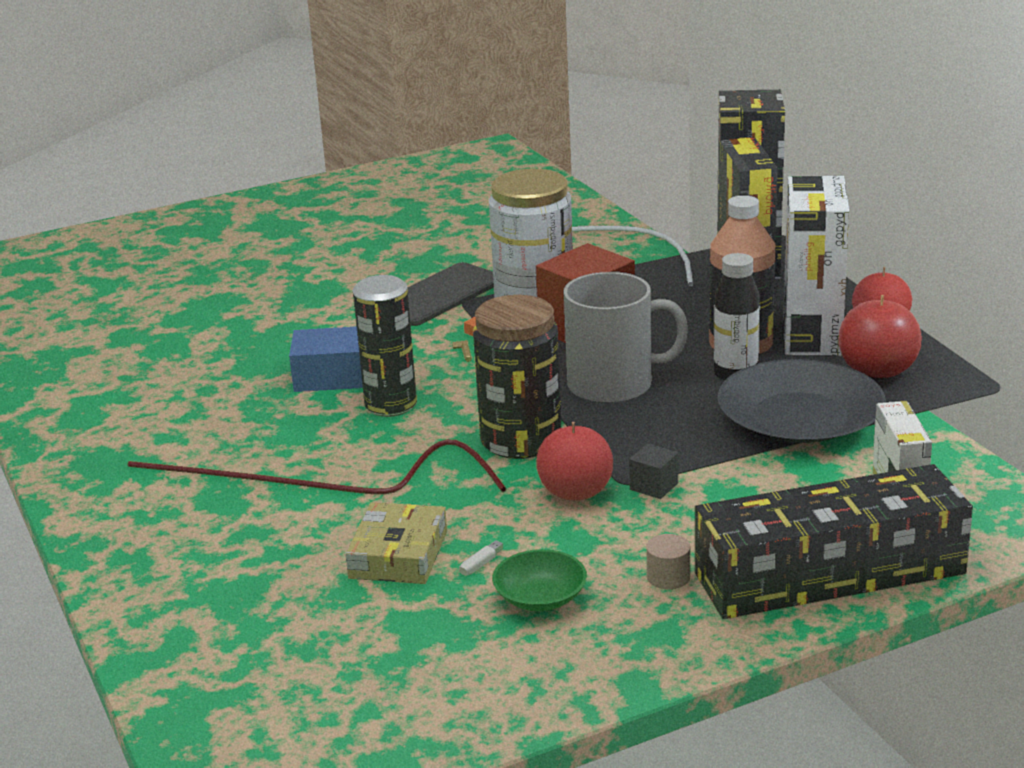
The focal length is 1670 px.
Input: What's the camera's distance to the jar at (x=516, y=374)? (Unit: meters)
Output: About 1.53 metres
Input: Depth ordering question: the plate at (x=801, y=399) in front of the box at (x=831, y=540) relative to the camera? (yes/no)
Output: No
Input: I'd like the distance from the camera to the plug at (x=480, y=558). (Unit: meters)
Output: About 1.42 metres
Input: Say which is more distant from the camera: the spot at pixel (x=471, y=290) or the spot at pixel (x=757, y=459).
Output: The spot at pixel (x=471, y=290)
